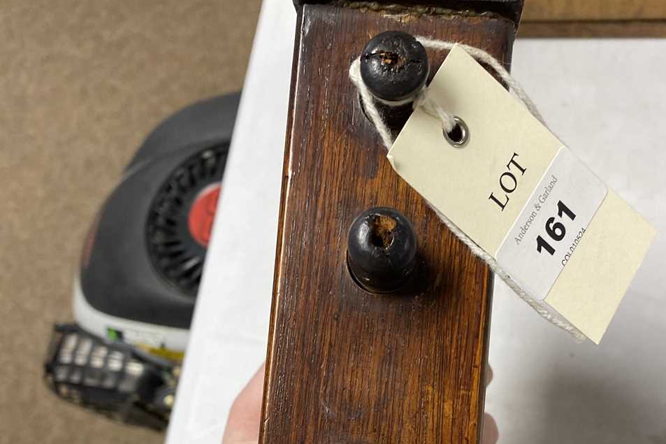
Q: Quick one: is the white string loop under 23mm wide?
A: no
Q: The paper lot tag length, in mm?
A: 98mm
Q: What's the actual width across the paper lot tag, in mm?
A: 45mm
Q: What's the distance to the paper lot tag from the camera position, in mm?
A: 475mm
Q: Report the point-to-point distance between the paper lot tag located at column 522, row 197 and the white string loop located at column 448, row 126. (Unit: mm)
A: 37mm
